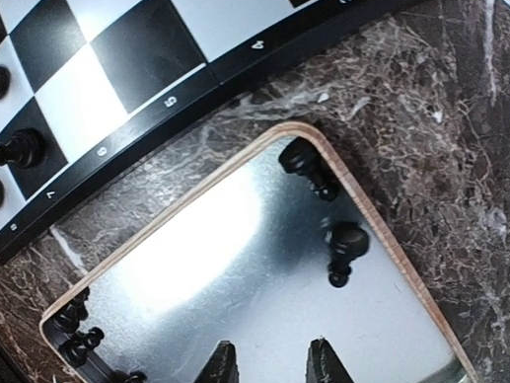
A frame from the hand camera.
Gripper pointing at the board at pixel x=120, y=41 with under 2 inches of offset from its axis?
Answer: No.
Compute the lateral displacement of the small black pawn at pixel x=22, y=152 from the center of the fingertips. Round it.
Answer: 4 inches left.
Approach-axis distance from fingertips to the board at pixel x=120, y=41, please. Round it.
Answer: 2 inches.
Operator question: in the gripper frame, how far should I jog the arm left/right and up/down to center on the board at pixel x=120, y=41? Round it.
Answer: 2 inches left; 3 inches up.
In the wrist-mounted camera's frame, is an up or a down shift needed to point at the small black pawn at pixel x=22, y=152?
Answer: Up.
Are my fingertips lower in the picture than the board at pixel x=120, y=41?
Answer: Yes.
